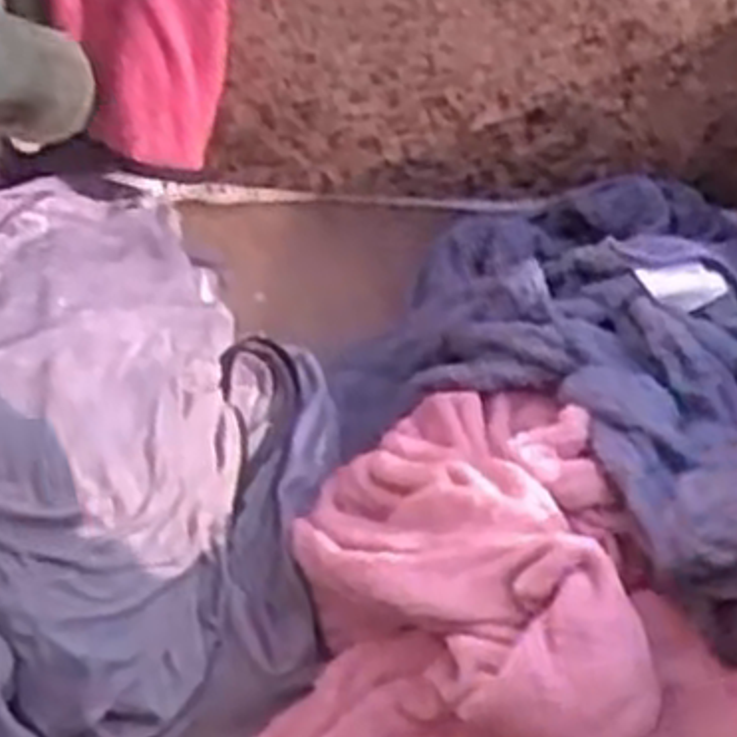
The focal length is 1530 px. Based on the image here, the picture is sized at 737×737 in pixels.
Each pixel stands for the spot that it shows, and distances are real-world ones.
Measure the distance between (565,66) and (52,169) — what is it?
242 mm

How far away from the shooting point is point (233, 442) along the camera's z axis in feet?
2.16

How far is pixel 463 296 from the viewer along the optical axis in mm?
709

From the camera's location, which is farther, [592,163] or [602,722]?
[592,163]

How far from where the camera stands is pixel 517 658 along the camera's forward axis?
536mm

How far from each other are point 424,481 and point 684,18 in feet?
0.82

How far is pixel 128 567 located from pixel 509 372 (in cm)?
18.1

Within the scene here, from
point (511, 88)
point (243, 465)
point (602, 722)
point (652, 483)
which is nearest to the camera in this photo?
point (602, 722)

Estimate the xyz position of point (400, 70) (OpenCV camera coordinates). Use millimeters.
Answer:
(15, -139, 713)

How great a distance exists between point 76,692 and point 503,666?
167mm

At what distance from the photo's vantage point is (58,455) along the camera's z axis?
1.944 feet

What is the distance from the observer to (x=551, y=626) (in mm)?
537

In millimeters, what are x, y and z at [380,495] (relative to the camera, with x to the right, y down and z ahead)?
(5, 51, 618)

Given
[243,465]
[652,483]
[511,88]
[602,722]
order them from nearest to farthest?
[602,722]
[652,483]
[243,465]
[511,88]

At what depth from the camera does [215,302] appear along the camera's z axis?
0.72 meters

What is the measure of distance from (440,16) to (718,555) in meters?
0.28

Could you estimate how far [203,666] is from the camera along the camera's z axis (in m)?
0.61

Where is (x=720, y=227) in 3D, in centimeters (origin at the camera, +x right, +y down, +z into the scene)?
(17.4, -7.0, 74.9)

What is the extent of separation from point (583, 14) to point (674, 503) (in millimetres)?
243

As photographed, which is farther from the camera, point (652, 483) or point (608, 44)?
point (608, 44)

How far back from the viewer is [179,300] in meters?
0.67

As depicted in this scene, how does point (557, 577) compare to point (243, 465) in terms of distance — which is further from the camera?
point (243, 465)

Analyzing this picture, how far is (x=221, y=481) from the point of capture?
64.5cm
